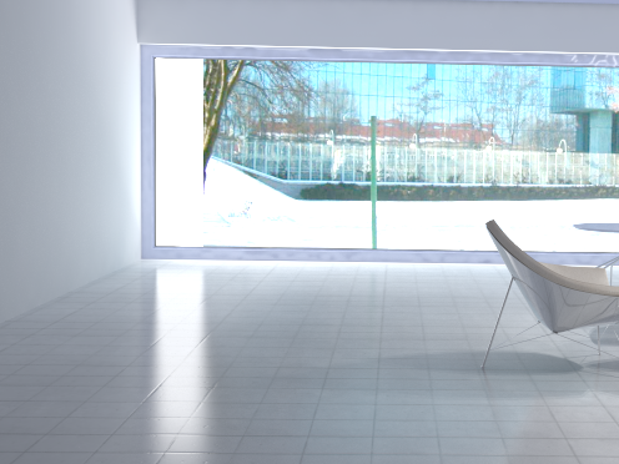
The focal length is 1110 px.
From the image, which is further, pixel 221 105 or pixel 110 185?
pixel 221 105

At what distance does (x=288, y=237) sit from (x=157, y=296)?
4.16 m

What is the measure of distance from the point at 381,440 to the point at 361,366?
1.42 metres

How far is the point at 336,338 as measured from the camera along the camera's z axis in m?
6.42

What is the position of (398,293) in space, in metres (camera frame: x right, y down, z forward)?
(0.67, 0.47, 8.33)

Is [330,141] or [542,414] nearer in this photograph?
[542,414]

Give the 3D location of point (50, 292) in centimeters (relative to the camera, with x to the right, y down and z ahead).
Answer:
(-178, 42, 793)

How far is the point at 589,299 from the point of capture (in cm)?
515

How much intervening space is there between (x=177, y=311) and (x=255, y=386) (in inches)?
92.7

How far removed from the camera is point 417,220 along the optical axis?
1209 cm

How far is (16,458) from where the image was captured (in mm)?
4054

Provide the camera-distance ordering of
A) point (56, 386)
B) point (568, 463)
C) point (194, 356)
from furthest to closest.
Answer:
1. point (194, 356)
2. point (56, 386)
3. point (568, 463)

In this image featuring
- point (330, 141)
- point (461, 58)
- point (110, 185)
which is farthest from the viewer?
point (330, 141)

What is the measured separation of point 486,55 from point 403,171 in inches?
84.0

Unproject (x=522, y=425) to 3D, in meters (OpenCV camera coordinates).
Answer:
(0.86, 0.79, 4.42)

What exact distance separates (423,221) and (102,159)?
4.10 meters

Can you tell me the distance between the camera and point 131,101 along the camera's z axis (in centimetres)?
1020

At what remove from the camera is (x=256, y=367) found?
221 inches

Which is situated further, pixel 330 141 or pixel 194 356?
pixel 330 141

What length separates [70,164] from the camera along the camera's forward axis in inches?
329

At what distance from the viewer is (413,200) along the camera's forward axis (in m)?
12.1

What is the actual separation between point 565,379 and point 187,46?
20.4ft

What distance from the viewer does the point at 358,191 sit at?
12121 millimetres
